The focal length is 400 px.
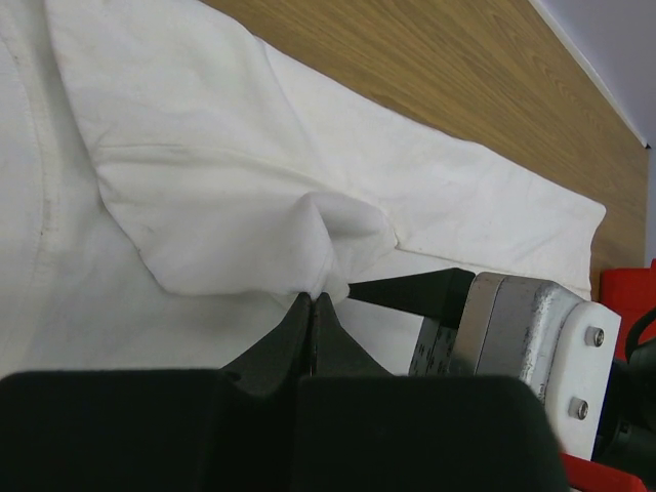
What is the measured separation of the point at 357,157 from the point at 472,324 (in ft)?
0.66

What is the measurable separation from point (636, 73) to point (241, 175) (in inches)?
27.43

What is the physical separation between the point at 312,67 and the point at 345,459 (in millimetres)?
286

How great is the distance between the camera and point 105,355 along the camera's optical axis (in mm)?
195

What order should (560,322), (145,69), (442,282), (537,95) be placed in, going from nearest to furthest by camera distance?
(560,322), (442,282), (145,69), (537,95)

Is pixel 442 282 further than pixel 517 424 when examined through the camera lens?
Yes

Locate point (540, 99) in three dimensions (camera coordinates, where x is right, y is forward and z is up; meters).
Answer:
(0.262, 0.496, 0.188)

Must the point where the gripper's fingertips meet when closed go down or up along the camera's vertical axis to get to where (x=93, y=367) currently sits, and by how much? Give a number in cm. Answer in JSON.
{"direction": "down", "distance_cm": 3.8}

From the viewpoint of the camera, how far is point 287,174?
0.822 ft

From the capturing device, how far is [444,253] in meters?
0.36

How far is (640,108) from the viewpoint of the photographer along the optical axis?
70.4 centimetres

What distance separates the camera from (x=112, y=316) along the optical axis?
0.20 metres

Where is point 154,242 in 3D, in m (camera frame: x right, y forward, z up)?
(-0.091, 0.206, 0.004)

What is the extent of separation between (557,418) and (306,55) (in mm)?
258

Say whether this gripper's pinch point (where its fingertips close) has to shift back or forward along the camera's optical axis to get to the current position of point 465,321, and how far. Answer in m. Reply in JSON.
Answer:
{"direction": "back", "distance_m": 0.027}

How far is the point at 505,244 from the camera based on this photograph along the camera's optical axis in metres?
0.43

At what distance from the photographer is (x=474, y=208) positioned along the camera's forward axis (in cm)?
39.0

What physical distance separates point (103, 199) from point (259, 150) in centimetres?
9.0

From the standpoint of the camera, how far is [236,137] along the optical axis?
0.755ft

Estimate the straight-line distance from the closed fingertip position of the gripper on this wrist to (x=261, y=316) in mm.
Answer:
107

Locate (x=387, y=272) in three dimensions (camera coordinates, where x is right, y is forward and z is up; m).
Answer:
(0.045, 0.317, -0.017)

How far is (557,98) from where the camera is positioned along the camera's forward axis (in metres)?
0.53

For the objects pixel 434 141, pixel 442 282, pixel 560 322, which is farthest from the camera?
pixel 434 141

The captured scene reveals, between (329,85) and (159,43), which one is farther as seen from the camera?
(329,85)

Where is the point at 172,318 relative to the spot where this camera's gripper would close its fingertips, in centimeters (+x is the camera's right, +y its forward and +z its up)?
(-7.9, 6.6, -1.7)

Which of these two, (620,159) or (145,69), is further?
(620,159)

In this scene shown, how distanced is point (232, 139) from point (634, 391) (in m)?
0.23
